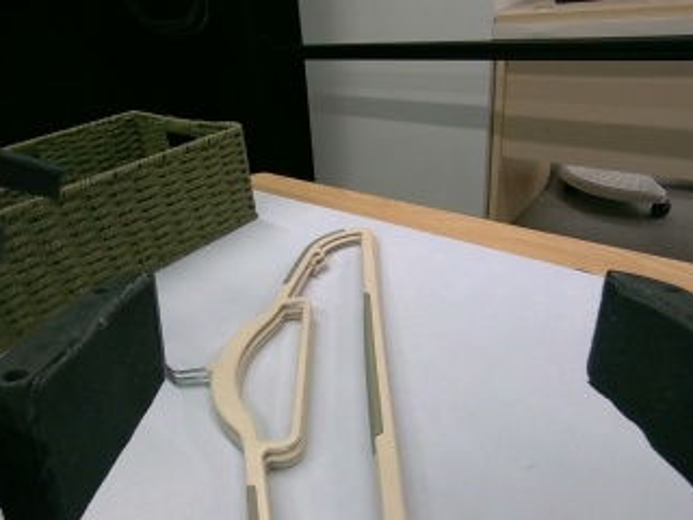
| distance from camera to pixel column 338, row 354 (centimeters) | 37.1 |
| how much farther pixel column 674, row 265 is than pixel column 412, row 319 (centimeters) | 6.5 |
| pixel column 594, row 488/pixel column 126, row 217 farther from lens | pixel column 126, row 217 |
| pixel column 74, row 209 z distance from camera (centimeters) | 42.8 |
